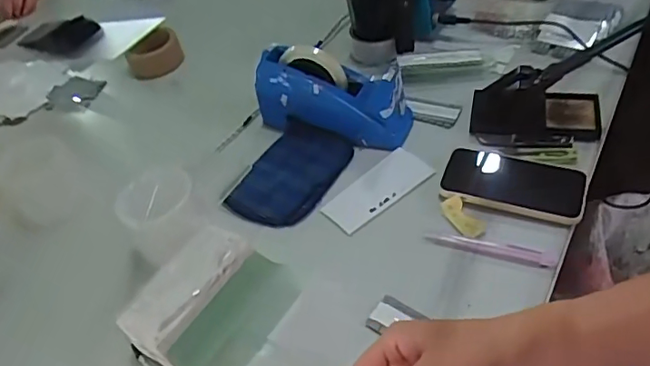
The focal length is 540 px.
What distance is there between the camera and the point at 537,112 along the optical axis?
28.08 inches

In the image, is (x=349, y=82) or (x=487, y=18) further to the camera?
(x=487, y=18)

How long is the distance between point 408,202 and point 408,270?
0.313 ft

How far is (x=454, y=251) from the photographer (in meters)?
0.617

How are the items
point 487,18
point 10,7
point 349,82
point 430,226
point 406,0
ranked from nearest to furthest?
point 430,226 → point 349,82 → point 406,0 → point 487,18 → point 10,7

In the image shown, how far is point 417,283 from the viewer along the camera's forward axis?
60.0 centimetres

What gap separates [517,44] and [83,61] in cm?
76.0

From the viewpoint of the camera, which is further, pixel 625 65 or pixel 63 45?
pixel 63 45

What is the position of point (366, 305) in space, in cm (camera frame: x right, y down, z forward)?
(4.5, 13.3, 59.4)

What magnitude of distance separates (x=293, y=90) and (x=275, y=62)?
0.153ft

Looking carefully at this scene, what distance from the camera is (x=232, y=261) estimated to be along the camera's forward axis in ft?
1.888

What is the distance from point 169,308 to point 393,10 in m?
0.539

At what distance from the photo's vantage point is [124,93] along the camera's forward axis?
39.23 inches

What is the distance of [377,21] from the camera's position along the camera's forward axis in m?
0.857

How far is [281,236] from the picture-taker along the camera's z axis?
2.134 feet

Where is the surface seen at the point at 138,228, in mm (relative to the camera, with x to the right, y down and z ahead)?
(-207, 50, 608)

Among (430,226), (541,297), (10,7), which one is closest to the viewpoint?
(541,297)

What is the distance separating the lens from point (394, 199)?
676 millimetres

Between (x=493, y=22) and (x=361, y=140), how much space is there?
0.364m

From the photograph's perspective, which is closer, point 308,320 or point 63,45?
point 308,320

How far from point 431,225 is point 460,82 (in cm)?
27.1

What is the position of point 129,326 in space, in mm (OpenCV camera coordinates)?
(-192, 141, 538)

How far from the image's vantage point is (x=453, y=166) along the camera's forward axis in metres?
0.678
